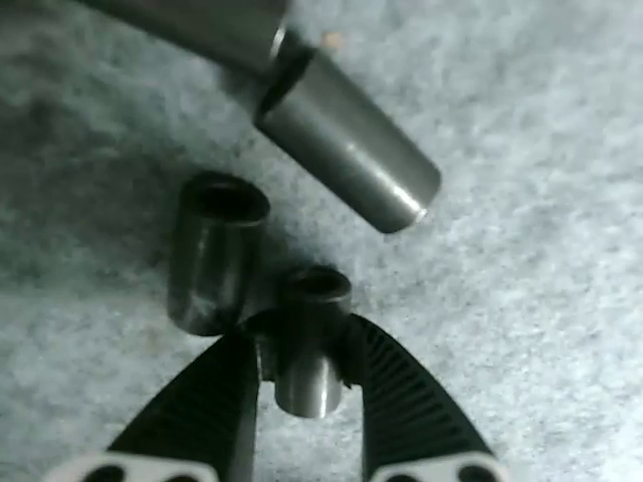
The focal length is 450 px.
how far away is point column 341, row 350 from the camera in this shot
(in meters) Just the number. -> 0.109
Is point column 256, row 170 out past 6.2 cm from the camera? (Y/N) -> Y
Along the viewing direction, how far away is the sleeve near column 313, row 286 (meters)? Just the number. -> 0.109
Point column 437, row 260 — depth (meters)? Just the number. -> 0.112
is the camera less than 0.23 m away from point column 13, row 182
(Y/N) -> Y
